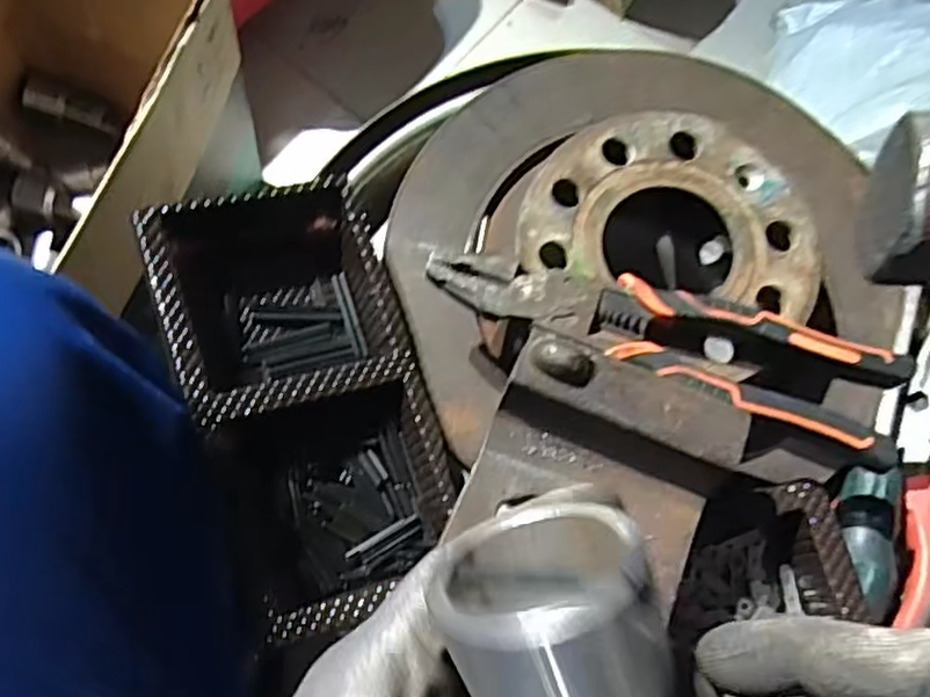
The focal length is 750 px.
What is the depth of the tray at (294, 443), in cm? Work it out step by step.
Edges: (206, 197), (352, 626)
Physical span across the view ≈ 22.6 cm
Span in pixels = √((352 − 206)² + (626 − 197)²) = 453 px
Depth = focal length × physical span ÷ span in pixels = 750 × 22.6 ÷ 453 = 37.4 cm
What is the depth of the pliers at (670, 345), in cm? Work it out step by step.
Edges: (427, 261), (899, 386)
Physical span across the view ≈ 22.3 cm
Span in pixels = √((899 − 427)² + (386 − 261)²) = 488 px
Depth = focal length × physical span ÷ span in pixels = 750 × 22.3 ÷ 488 = 34.3 cm
